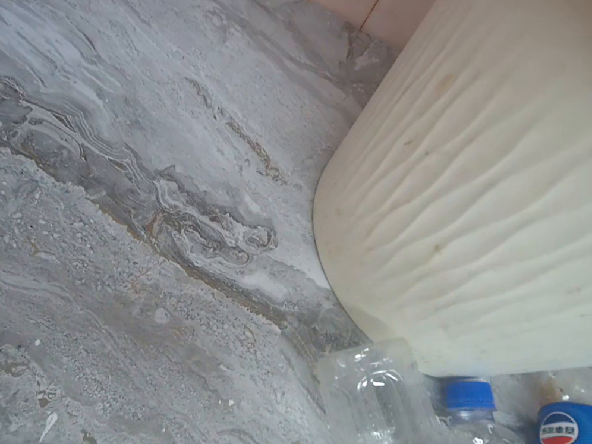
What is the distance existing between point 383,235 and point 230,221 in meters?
0.12

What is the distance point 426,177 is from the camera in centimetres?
22.7

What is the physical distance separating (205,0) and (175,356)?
1.075 ft

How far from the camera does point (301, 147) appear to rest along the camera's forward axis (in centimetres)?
37.7

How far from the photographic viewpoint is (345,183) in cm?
29.8

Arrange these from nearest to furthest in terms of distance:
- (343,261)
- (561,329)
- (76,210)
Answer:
(561,329)
(76,210)
(343,261)

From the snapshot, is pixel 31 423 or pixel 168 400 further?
pixel 168 400

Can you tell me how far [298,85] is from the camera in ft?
1.35

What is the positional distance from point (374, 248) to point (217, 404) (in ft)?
0.46

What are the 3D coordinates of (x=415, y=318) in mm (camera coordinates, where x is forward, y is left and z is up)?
(269, -74, -59)

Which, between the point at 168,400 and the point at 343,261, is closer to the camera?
the point at 168,400

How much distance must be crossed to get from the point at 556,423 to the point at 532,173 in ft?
0.74

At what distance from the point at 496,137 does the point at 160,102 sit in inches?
9.77

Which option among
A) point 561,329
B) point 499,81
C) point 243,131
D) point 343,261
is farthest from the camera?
point 243,131

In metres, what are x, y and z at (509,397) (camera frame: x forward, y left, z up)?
(0.353, -0.173, -0.138)

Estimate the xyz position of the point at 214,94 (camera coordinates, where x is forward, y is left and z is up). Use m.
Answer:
(0.361, 0.075, 0.104)

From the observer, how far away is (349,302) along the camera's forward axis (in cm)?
31.0

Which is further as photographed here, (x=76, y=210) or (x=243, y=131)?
(x=243, y=131)

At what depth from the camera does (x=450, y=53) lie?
0.21 meters

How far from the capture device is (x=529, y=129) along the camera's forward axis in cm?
18.1

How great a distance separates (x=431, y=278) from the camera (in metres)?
0.24

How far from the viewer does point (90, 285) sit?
0.24m

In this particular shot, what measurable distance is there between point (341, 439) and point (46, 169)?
272 millimetres
